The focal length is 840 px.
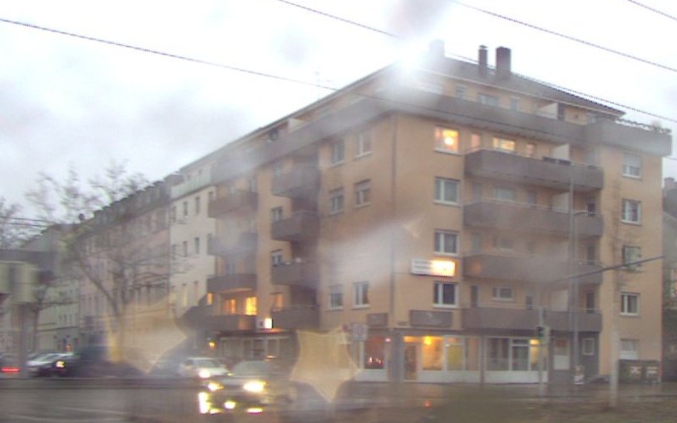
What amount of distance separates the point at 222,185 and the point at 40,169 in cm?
2783

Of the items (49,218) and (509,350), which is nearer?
(49,218)

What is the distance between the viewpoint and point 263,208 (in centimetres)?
5847

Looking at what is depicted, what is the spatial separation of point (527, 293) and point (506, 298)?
1.98 m

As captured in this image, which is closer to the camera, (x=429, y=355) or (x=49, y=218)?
(x=49, y=218)

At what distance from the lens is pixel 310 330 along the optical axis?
5178 cm

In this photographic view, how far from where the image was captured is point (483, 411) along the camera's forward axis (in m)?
19.3

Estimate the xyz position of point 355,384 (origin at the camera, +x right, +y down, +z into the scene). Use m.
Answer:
(0.89, 8.81, 43.77)

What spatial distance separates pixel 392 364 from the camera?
146 ft

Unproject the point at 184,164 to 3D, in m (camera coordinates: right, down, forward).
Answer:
(-13.67, -3.86, 75.34)

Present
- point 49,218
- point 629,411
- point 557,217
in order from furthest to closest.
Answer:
point 557,217, point 49,218, point 629,411

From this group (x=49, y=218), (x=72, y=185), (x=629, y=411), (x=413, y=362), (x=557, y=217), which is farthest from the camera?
(x=557, y=217)

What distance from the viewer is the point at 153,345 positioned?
250ft

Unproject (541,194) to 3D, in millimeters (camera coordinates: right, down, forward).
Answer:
(12097, -848, 50944)

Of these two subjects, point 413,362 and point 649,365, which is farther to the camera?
point 649,365

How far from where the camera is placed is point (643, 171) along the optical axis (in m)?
53.9

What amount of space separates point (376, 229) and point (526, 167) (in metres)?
9.44

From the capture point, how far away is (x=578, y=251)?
171ft

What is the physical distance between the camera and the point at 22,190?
124ft

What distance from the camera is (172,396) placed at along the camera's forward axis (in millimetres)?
13560

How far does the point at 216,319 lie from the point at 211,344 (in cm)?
434

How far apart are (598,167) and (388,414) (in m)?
37.0

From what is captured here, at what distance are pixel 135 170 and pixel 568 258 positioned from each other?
84.8ft
